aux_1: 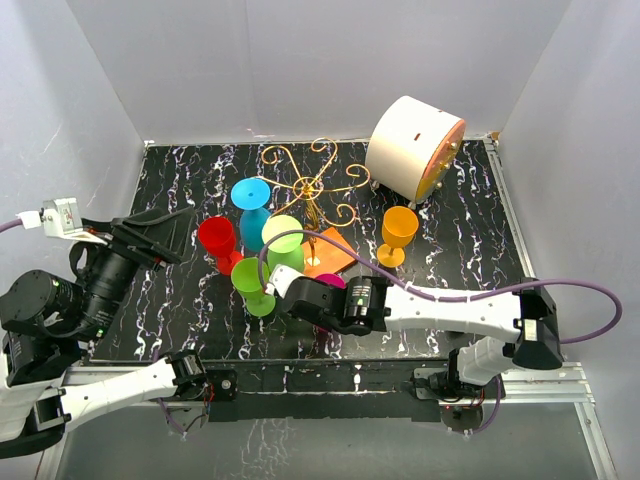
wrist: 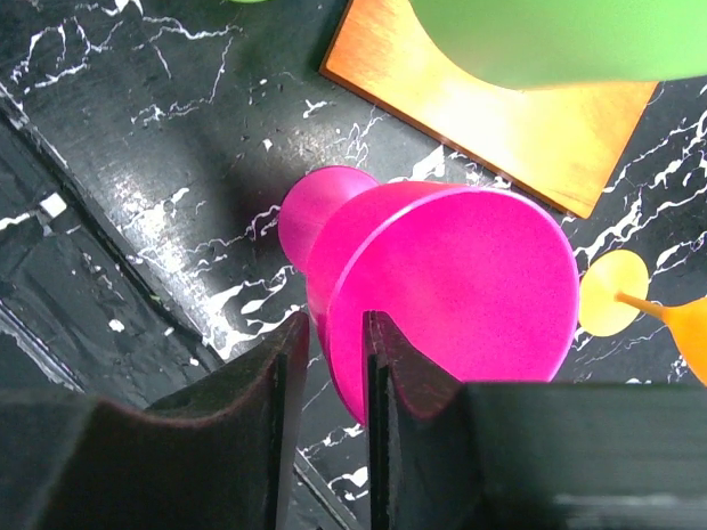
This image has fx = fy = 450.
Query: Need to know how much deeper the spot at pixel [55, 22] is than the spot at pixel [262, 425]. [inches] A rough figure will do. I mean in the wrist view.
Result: 6 inches
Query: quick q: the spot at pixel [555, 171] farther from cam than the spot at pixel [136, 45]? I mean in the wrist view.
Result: Yes
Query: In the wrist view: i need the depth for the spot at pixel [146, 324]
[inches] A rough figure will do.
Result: 11 inches
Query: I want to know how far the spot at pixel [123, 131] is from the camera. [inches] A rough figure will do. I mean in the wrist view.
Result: 9 inches
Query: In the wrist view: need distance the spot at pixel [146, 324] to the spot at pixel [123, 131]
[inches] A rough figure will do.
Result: 4 inches
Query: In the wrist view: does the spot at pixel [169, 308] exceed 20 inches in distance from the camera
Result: No
